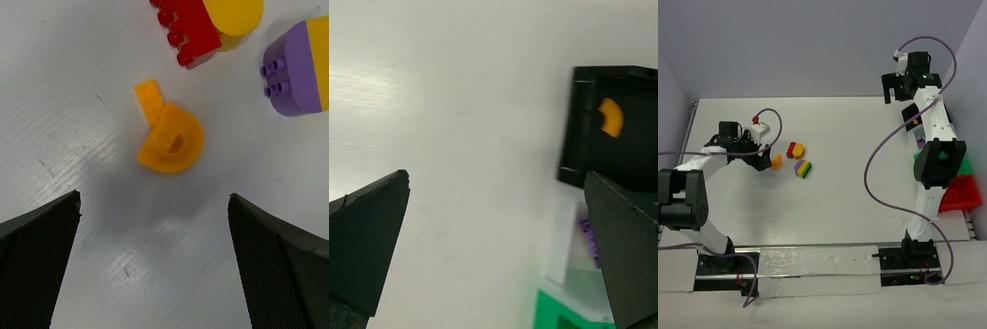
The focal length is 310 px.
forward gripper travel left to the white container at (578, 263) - 4.0 cm.
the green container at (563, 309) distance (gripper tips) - 23.4 cm.
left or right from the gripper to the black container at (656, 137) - Right.
